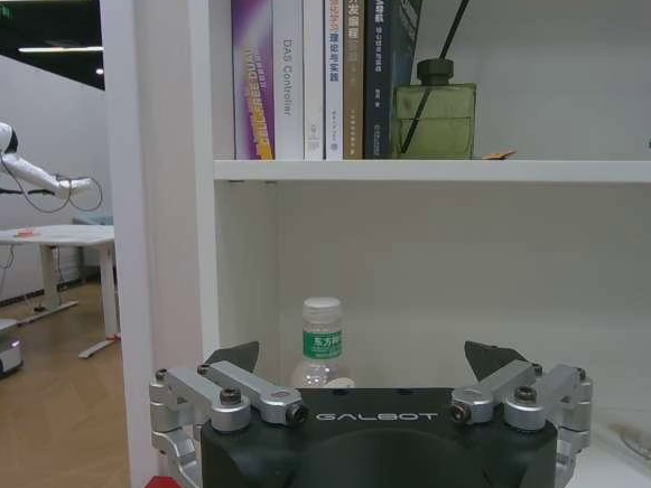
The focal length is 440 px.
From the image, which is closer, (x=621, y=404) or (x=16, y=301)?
(x=621, y=404)

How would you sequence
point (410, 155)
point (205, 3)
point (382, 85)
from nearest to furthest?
point (205, 3), point (382, 85), point (410, 155)

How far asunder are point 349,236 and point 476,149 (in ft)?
0.717

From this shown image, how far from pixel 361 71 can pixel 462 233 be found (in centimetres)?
29.5

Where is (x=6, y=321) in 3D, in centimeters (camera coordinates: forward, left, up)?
(263.6, 188.3, -46.0)

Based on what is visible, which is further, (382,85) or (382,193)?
(382,193)

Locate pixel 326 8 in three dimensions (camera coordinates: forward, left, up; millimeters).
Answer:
(434, -1, 232)

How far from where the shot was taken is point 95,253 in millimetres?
4857

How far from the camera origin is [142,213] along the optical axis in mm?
692

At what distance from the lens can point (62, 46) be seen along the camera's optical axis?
5048 mm

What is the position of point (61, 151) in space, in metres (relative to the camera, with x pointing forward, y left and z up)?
(4.267, 2.521, 0.881)

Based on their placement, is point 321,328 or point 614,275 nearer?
point 321,328

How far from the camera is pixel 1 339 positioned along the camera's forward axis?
253.3 centimetres

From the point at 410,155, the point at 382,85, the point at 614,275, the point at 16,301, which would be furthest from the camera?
the point at 16,301

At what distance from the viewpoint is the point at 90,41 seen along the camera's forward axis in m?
5.058

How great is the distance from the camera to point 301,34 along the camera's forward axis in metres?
0.445

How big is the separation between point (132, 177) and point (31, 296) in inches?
160.08

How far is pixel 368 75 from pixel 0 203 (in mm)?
4186

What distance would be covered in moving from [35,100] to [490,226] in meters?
4.590

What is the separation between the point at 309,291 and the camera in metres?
0.669

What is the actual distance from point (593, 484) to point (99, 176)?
200.07 inches

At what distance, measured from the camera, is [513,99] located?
59.5 cm

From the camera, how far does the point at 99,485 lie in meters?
1.594
